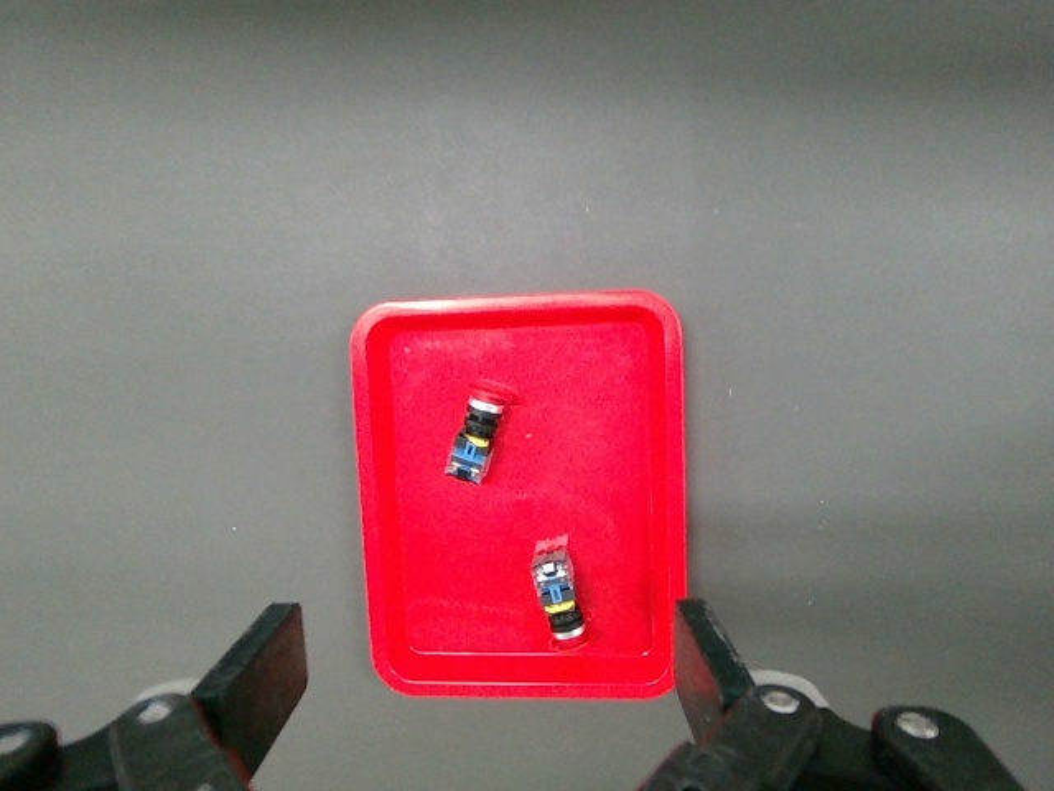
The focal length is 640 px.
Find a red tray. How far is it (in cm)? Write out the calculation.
Pixel: (587, 366)
Opposite edges: (514, 296), (529, 695)
Span in the image = √((529 - 514)² + (695 - 296)²) = 399 px
Real span ≈ 33.0 cm
Distance from the camera = focal length · real span / span in the image = 640 · 33.0 / 399 = 52.9 cm
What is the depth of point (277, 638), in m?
0.136
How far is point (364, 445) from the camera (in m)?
0.528
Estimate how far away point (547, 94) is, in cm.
51.2
